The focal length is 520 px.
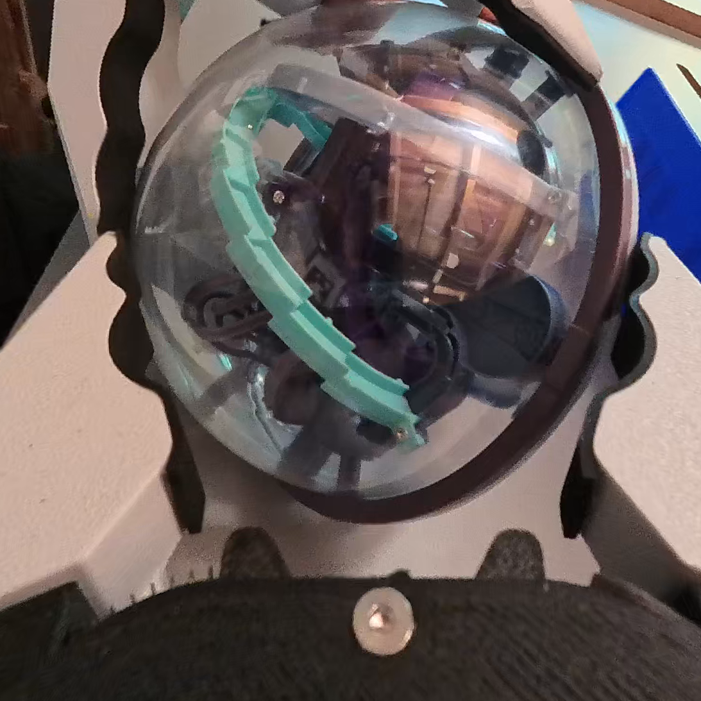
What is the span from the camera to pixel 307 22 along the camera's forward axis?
0.424 ft

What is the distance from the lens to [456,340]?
11.8cm

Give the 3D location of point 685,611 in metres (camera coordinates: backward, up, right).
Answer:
(-0.061, -0.028, 0.038)

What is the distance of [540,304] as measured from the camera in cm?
11.3

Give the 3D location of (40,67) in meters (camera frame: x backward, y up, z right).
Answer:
(-0.147, 0.087, -0.092)

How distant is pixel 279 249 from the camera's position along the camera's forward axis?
12.2 cm

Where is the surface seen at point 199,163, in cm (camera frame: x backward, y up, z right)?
(-12.7, 4.9, -3.8)

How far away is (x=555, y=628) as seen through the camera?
0.176ft

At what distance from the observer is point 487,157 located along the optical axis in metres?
0.110

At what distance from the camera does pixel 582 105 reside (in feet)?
0.376

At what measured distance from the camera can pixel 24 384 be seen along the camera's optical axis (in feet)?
0.279

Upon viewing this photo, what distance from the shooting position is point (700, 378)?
0.262 feet
